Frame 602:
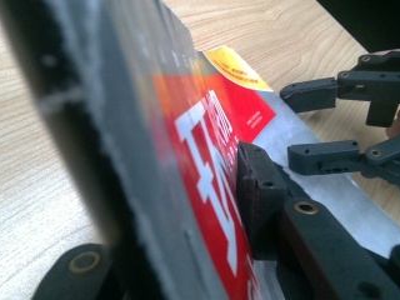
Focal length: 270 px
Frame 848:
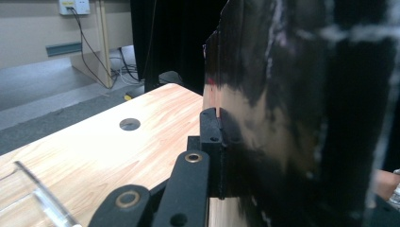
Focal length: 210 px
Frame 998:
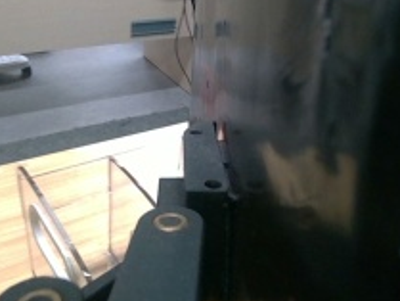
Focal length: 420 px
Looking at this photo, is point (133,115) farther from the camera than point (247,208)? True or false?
True
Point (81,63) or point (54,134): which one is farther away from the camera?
Point (81,63)
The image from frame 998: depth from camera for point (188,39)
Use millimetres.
1919 millimeters
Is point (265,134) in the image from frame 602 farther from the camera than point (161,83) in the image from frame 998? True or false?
False
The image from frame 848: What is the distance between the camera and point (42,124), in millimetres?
1262 millimeters
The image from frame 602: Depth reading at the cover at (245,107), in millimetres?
195 millimeters
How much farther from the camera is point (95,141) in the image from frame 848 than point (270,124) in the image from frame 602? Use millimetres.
241 millimeters
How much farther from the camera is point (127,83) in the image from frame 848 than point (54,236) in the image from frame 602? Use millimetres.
1710 millimeters
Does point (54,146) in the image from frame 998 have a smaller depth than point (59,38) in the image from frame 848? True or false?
False
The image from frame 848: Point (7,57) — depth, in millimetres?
1118 millimeters
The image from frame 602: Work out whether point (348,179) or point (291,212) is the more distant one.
Point (348,179)
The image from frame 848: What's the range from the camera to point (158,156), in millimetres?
431 millimeters
